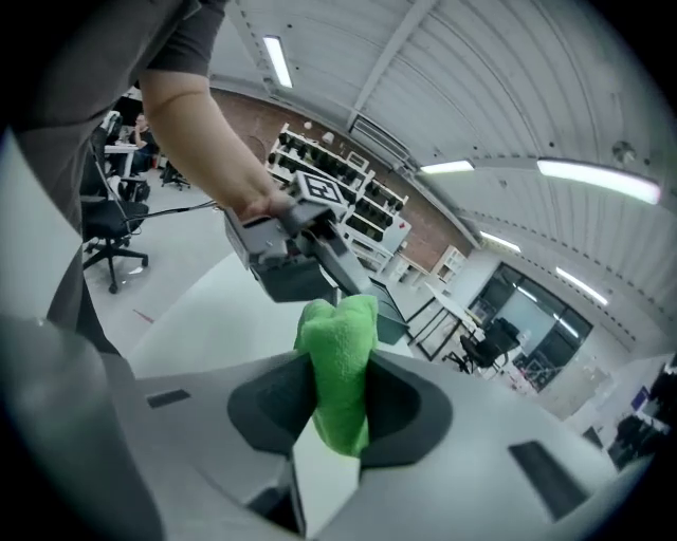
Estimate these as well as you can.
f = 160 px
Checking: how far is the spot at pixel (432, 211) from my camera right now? Approximately 423.4 centimetres.
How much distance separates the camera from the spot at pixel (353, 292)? About 17.3 centimetres from the camera.
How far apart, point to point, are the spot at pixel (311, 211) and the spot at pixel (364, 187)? Roughly 355.8 centimetres.
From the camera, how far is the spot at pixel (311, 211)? Somewhere near 17.5 centimetres.
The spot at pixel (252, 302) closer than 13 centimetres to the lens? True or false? false
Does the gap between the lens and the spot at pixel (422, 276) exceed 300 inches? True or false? false
